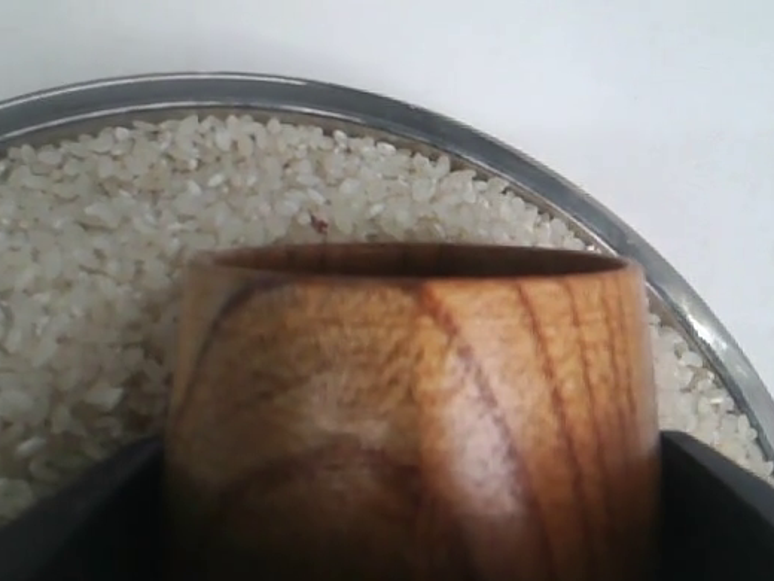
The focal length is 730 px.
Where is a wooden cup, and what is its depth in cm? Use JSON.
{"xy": [417, 477], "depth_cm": 7.7}
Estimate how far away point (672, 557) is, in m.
0.105
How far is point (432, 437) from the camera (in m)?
0.076
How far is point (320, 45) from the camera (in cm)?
19.5
